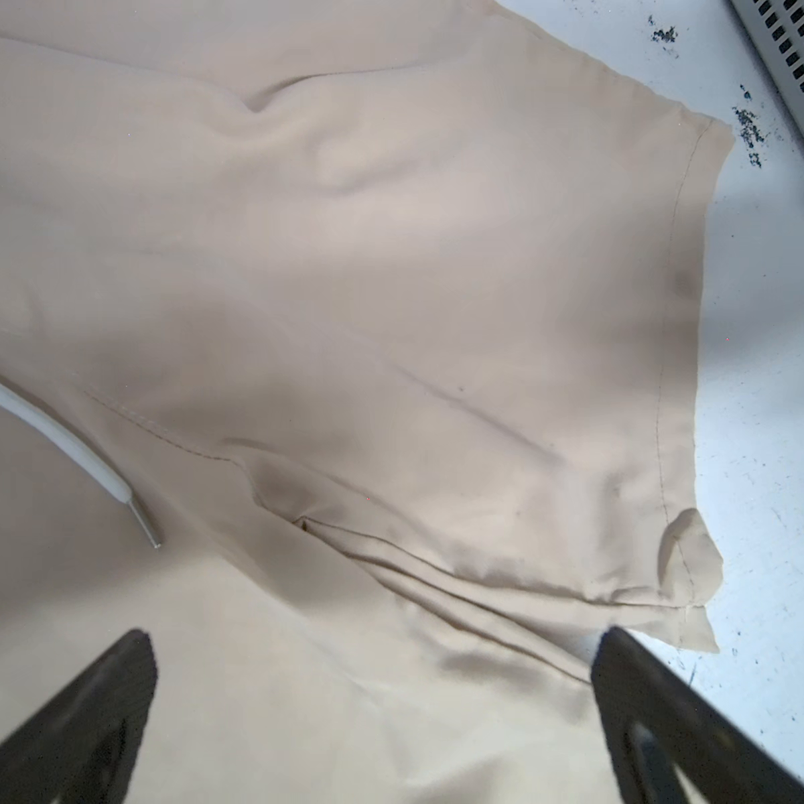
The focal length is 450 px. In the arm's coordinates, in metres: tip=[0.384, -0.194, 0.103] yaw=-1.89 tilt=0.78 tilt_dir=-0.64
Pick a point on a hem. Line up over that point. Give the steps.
Hem: pixel (668, 417)
Going straight down, the gripper lands at: (301, 595)
Error right in the picture ≈ 0.202 m
Error up in the picture ≈ 0.076 m
Picture right, in the arm's axes = (cos(yaw), sin(yaw)) = (cos(-1.89), sin(-1.89)) = (-0.314, -0.949)
Picture up, in the arm's axes = (-sin(yaw), cos(yaw)) = (0.949, -0.314)
Move = error right × picture right + error up × picture up = 0.202 × (-0.314, -0.949) + 0.076 × (0.949, -0.314) = (0.009, -0.216) m
Target = tip + move = (0.384, -0.194) + (0.009, -0.216) = (0.393, -0.410) m
Distance to move = √(0.009² + (-0.216)²) = 0.216 m
Lined up before the move (within 0.02 m)? 0.216 ≥ 0.02, so no
